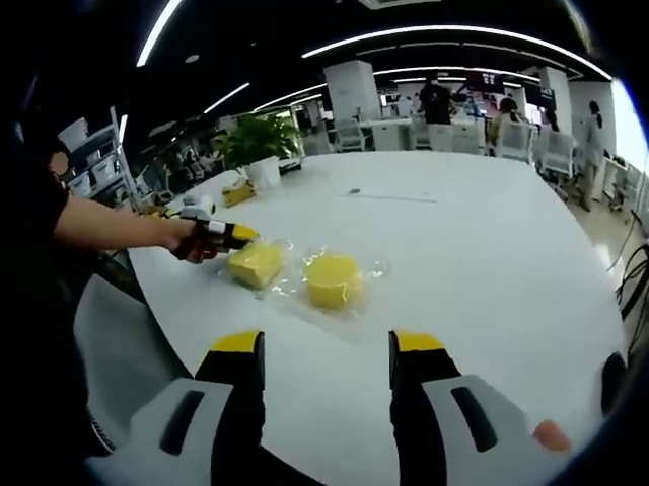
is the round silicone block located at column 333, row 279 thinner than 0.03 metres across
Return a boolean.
False

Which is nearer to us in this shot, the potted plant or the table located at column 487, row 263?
The table

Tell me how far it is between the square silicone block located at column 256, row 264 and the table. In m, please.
0.382 metres

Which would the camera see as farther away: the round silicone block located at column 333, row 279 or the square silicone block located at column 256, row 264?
The square silicone block

